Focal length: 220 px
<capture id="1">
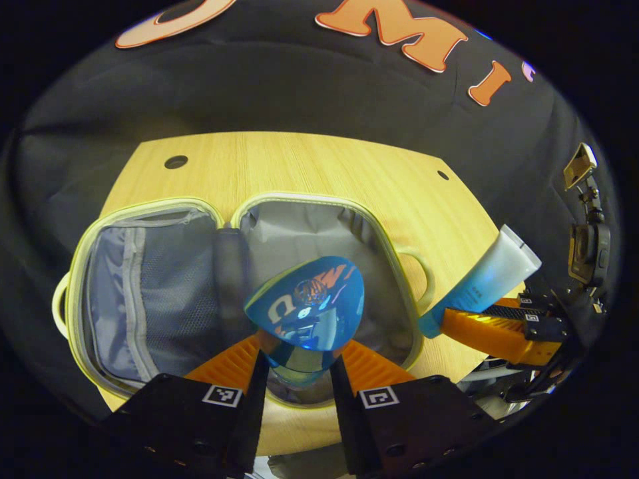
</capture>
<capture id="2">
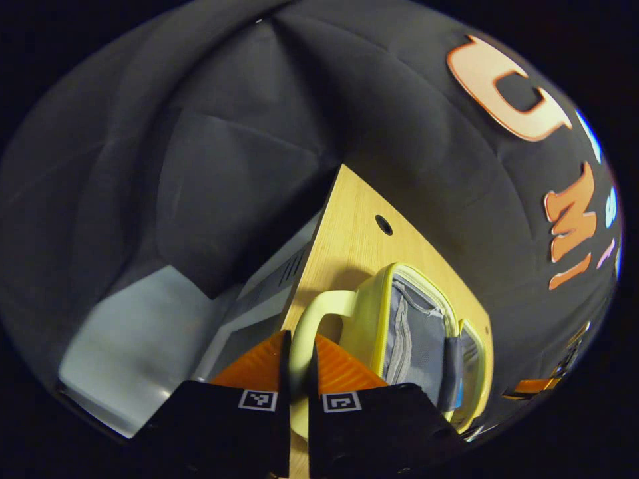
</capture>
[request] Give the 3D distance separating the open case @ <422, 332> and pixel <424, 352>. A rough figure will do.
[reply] 0.03 m.
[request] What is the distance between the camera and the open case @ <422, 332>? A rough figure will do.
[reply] 0.24 m.
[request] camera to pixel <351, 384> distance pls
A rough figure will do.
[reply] 0.08 m.
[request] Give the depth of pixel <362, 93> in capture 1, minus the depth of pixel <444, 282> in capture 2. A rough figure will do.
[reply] -0.11 m.
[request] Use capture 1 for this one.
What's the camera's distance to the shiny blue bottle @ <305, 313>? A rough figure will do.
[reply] 0.07 m.
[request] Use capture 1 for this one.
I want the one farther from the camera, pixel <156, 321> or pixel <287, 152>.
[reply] Pixel <287, 152>.
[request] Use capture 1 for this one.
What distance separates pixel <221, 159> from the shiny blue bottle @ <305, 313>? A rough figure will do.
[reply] 0.49 m.
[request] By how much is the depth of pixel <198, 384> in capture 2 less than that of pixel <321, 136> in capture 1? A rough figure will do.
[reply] 0.53 m.
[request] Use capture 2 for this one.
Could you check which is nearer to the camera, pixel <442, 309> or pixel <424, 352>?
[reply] Pixel <424, 352>.
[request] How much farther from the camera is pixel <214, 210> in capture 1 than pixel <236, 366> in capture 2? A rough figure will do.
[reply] 0.17 m.
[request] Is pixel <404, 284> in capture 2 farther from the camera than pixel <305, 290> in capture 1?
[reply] Yes.
